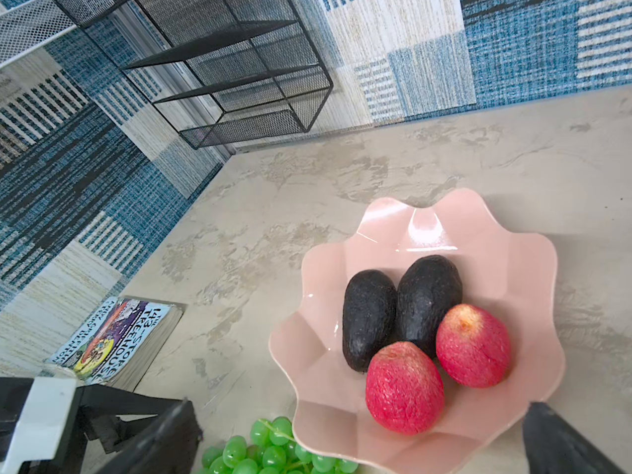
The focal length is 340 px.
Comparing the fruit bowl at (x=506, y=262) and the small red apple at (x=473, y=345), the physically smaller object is the small red apple.
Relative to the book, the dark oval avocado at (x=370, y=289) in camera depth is closer.
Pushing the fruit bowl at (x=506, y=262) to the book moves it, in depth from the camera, farther
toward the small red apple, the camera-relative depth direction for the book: closer
